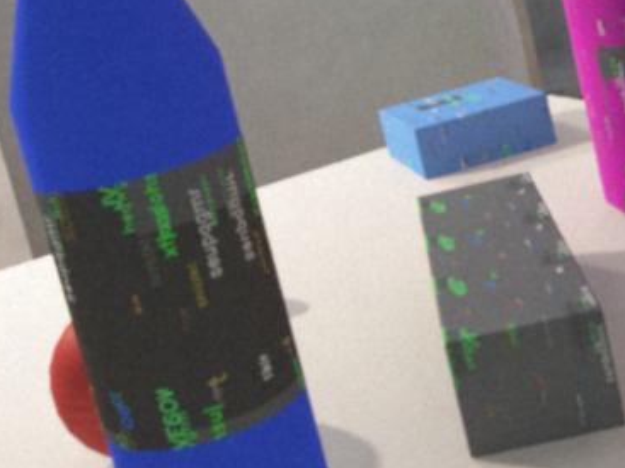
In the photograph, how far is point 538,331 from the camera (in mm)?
438

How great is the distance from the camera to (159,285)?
1.289 ft

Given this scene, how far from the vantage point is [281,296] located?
421 millimetres

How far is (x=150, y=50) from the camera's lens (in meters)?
0.384

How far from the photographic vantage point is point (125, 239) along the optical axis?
15.34 inches

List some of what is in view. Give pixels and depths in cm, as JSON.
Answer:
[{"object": "box", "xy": [516, 319], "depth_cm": 44.5}, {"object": "bottle", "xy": [147, 194], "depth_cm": 38.7}]

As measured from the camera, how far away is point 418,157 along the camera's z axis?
0.796m

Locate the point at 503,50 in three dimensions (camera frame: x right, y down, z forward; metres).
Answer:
(0.252, -0.243, 1.959)

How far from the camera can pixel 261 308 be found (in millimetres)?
408

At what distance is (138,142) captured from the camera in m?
0.384

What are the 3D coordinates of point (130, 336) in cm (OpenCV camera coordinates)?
(-4.9, 2.7, 39.8)
